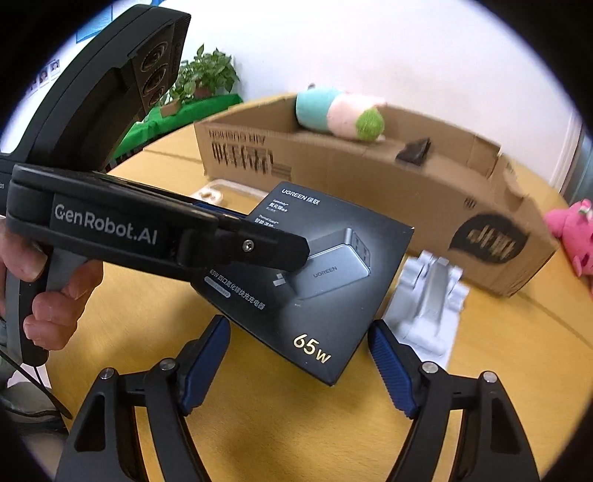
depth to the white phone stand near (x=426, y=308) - 141 mm
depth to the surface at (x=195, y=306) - 172 mm
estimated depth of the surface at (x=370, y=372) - 136 mm
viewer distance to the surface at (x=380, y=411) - 116 mm
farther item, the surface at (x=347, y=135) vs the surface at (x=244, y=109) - the surface at (x=347, y=135)
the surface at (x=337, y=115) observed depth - 345 mm
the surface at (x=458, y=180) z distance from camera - 306 mm
